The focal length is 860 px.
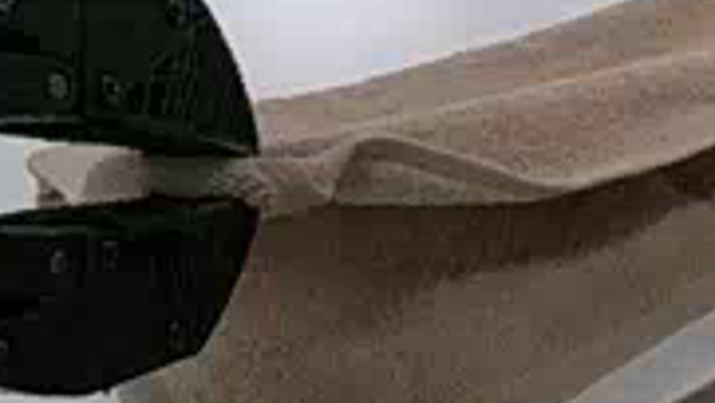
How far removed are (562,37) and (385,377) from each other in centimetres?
19.6

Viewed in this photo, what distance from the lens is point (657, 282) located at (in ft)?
0.865

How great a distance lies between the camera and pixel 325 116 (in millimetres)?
332

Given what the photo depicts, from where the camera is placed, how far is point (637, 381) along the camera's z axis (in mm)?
236

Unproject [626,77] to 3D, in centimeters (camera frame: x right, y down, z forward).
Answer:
(10.3, -4.8, 31.5)

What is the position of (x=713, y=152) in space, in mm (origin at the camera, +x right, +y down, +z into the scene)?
(134, -19, 305)

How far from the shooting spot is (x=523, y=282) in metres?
0.269

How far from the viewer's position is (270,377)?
0.814 feet

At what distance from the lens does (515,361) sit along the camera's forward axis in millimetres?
246

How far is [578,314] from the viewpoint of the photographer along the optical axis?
0.257 meters

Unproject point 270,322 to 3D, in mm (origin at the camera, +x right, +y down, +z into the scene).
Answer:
(-23, 35, 262)

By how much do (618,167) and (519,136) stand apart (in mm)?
36

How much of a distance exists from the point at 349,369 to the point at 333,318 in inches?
0.75

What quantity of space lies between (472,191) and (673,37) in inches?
7.23

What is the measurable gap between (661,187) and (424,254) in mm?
90

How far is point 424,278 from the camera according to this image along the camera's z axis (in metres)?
0.271

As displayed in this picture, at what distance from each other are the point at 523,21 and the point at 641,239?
18.1 cm

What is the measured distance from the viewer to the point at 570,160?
0.933 ft
